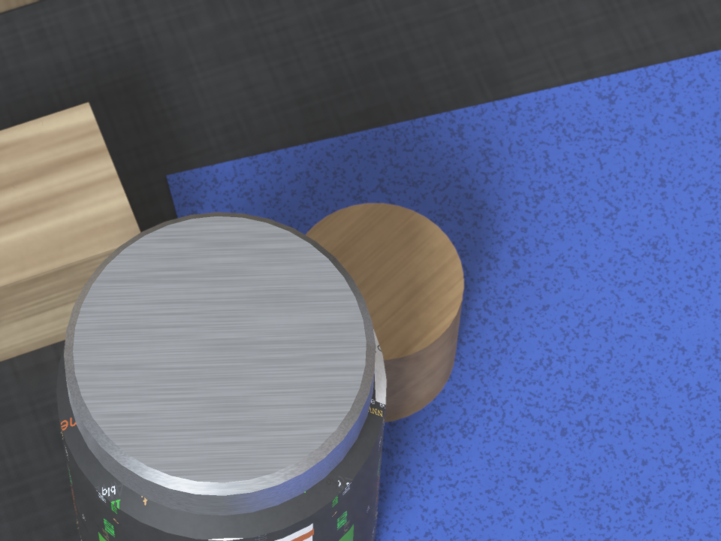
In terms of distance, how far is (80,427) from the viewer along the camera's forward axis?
616 mm

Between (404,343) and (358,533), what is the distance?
5.0 cm

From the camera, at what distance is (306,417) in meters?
0.61

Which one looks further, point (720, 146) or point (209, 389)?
point (720, 146)

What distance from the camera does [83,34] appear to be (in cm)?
76.4

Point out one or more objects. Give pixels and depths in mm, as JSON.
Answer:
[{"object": "jar", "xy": [222, 389], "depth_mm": 611}]

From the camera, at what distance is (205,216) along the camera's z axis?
629 mm

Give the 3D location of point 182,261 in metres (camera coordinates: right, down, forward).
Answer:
(-0.038, -0.002, 0.624)

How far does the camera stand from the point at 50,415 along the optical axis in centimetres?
71.6

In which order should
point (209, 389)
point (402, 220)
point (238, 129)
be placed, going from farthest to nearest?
point (238, 129)
point (402, 220)
point (209, 389)

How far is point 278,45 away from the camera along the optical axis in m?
0.76

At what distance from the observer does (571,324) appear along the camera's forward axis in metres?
0.73

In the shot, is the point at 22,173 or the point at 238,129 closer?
the point at 22,173

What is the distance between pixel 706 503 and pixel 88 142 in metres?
0.17

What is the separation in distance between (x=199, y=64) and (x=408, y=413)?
111 millimetres

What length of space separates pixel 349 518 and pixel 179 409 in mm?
55

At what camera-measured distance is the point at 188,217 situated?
630 mm

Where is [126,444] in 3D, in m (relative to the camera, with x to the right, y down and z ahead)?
(-0.048, 0.036, 0.605)
